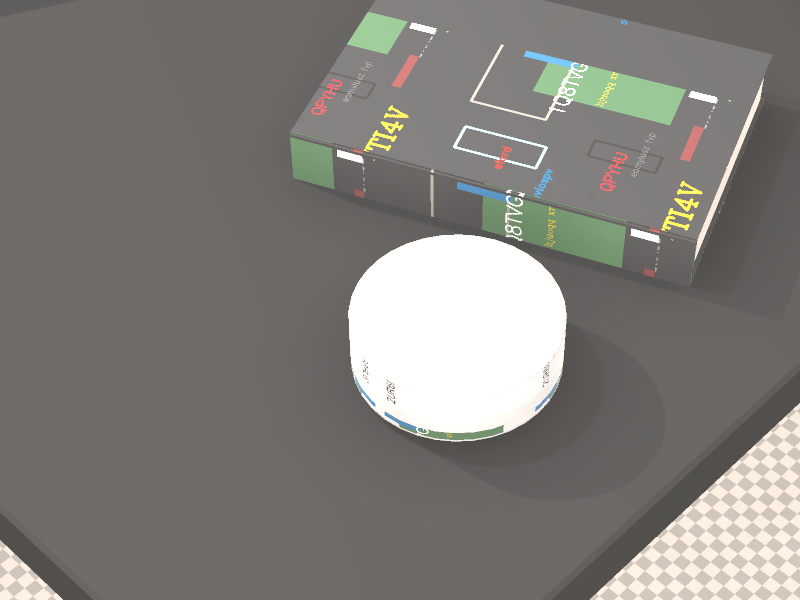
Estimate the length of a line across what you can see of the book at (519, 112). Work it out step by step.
Actual size ≈ 18.4 cm
Endpoints: (335, 62), (735, 171)
Apparent size = √((735 − 335)² + (171 − 62)²) = 415 px
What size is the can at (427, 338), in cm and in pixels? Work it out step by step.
Actual size ≈ 8.2 cm
Endpoints: (350, 338), (564, 338)
Apparent size = 564 − 350 = 214 px
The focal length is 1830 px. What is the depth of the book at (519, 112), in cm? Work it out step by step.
Depth = focal length × actual size / apparent size = 1830 × 18.4 / 415 = 81.1 cm
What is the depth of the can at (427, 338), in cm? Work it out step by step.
Depth = focal length × actual size / apparent size = 1830 × 8.2 / 214 = 70.1 cm
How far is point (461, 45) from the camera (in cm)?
82.9
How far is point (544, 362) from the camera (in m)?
0.70
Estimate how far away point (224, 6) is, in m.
0.89
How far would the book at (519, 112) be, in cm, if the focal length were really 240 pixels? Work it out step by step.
Depth = focal length × actual size / apparent size = 240 × 18.4 / 415 = 10.6 cm
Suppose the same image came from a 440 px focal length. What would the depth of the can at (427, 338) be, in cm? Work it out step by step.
Depth = focal length × actual size / apparent size = 440 × 8.2 / 214 = 16.9 cm
